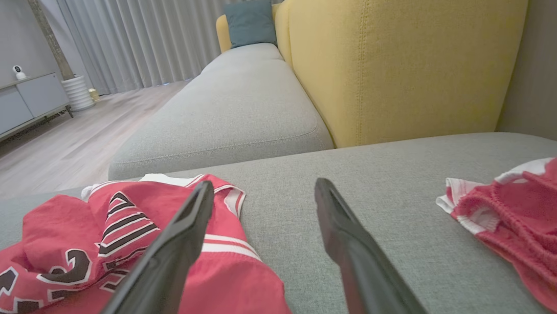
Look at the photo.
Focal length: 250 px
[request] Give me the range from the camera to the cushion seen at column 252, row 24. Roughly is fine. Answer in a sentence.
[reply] The z-distance from the camera to the cushion seen at column 252, row 24 is 248 cm.
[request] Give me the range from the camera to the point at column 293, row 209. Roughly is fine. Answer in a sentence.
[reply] The z-distance from the camera to the point at column 293, row 209 is 27 cm.
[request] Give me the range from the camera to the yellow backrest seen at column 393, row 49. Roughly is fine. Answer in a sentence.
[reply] The z-distance from the camera to the yellow backrest seen at column 393, row 49 is 44 cm.
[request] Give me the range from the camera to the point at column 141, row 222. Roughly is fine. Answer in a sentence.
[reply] The z-distance from the camera to the point at column 141, row 222 is 21 cm.
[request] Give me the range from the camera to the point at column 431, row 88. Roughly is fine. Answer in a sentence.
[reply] The z-distance from the camera to the point at column 431, row 88 is 47 cm.
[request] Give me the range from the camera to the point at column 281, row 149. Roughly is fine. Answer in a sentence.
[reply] The z-distance from the camera to the point at column 281, row 149 is 56 cm.
